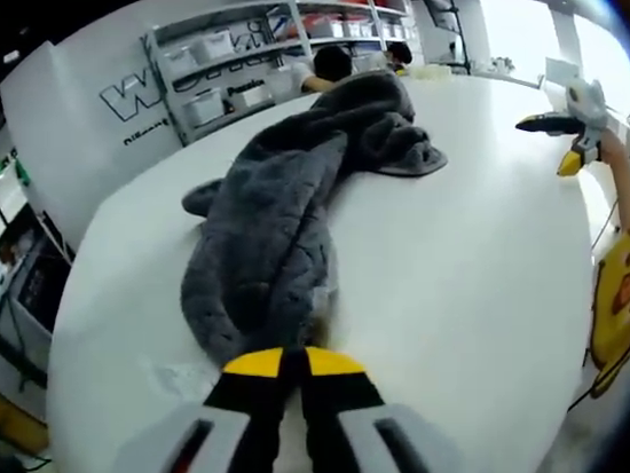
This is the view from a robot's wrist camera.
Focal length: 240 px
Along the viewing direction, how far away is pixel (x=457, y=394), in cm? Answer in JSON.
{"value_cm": 9.7}
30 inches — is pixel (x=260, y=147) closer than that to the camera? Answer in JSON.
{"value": true}
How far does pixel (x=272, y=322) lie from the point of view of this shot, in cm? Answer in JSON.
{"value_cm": 13.7}
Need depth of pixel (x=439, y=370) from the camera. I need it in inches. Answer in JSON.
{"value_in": 4.4}
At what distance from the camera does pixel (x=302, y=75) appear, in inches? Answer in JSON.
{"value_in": 50.5}
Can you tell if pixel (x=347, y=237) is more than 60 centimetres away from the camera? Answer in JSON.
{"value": false}
